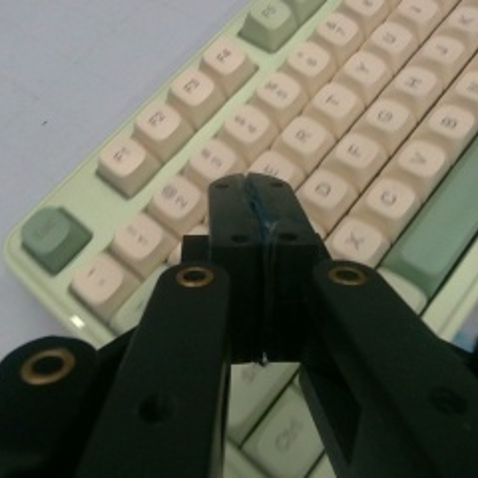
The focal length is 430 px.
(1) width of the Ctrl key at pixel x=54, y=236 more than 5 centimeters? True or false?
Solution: false
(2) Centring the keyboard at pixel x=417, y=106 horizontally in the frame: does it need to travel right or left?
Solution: left
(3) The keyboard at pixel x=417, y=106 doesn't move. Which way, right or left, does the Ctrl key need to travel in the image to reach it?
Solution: right
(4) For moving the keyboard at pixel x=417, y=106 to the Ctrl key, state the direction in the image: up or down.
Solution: down
